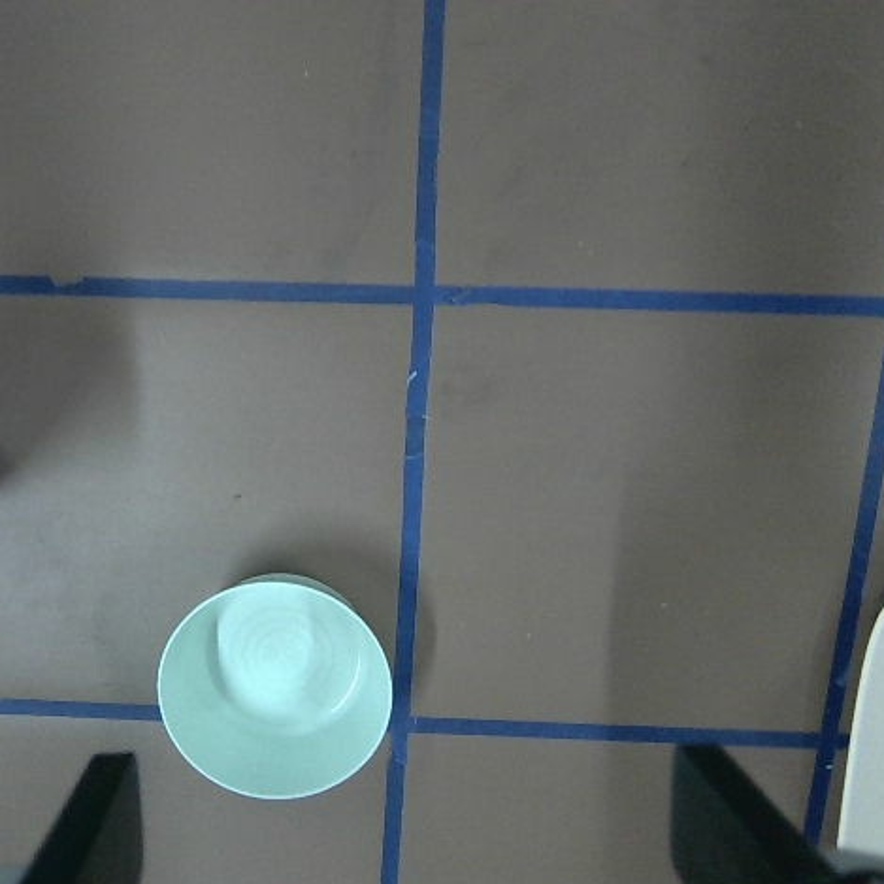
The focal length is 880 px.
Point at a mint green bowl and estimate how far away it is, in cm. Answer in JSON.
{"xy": [276, 673], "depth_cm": 48.4}
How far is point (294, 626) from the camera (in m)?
0.477
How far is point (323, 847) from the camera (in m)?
0.508
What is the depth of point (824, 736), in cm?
48.1
